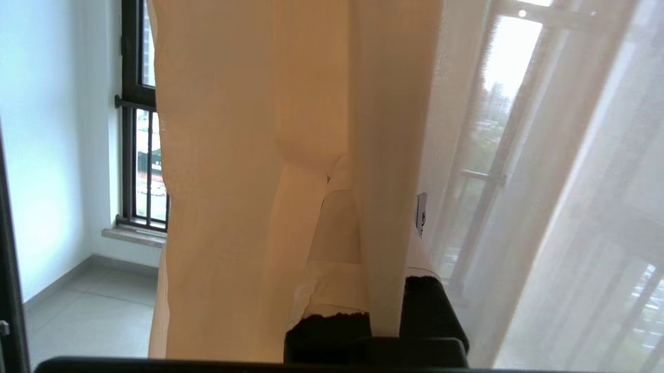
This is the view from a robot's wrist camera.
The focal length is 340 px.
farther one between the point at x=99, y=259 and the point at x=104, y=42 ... The point at x=99, y=259
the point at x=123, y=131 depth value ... 1.90 m
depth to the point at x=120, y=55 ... 1.79 m
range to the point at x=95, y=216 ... 1.95 m
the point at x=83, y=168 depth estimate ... 1.83 m
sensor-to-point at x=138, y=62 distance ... 1.80 m
